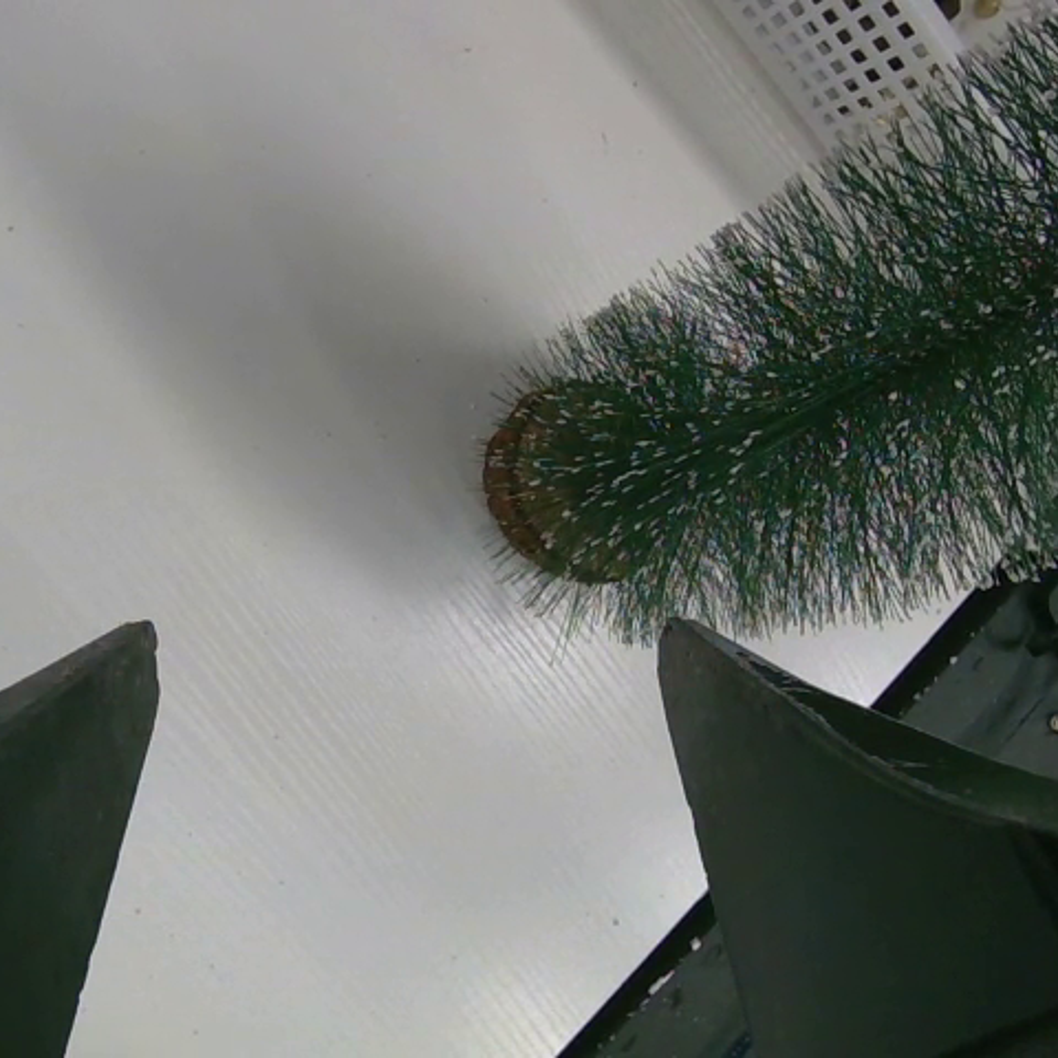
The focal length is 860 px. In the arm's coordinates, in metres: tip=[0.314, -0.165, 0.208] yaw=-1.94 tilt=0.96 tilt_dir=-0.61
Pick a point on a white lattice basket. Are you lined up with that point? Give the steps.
White lattice basket: at (847, 60)
Where the gripper would land if it went straight down: (247, 601)
Error right in the picture ≈ 0.248 m
Error up in the picture ≈ 0.231 m
Picture right, in the arm's axes = (cos(yaw), sin(yaw)) = (cos(-1.94), sin(-1.94)) = (-0.361, -0.933)
Picture up, in the arm's axes = (-sin(yaw), cos(yaw)) = (0.933, -0.361)
Move = error right × picture right + error up × picture up = 0.248 × (-0.361, -0.933) + 0.231 × (0.933, -0.361) = (0.126, -0.315) m
New position = tip + move = (0.314, -0.165) + (0.126, -0.315) = (0.440, -0.480) m
Distance to move = √(0.126² + (-0.315)²) = 0.339 m
Lined up (within 0.02 m)? 0.339 ≥ 0.02, so no
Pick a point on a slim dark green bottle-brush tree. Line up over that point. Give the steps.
Slim dark green bottle-brush tree: at (843, 413)
Where the gripper would land if it went straight down: (247, 601)
Error right in the picture ≈ 0.122 m
Error up in the picture ≈ 0.050 m
Picture right, in the arm's axes = (cos(yaw), sin(yaw)) = (cos(-1.94), sin(-1.94)) = (-0.361, -0.933)
Picture up, in the arm's axes = (-sin(yaw), cos(yaw)) = (0.933, -0.361)
Move = error right × picture right + error up × picture up = 0.122 × (-0.361, -0.933) + 0.050 × (0.933, -0.361) = (0.003, -0.132) m
New position = tip + move = (0.314, -0.165) + (0.003, -0.132) = (0.317, -0.297) m
Distance to move = √(0.003² + (-0.132)²) = 0.132 m
Lined up already (within 0.02 m)? 0.132 ≥ 0.02, so no
